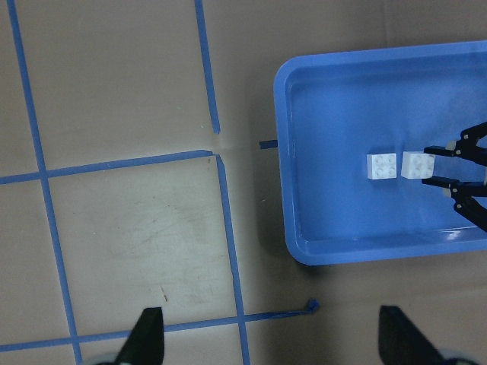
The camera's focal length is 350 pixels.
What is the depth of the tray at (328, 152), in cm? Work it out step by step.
Actual span ≈ 26.5 cm
Edge pixels: (378, 50), (395, 258)
Span in pixels = √((395 − 378)² + (258 − 50)²) = 209 px
Depth = focal length × actual span ÷ span in pixels = 350 × 26.5 ÷ 209 = 44.4 cm
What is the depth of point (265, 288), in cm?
49.7
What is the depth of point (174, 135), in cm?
47.3
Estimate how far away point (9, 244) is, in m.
0.487
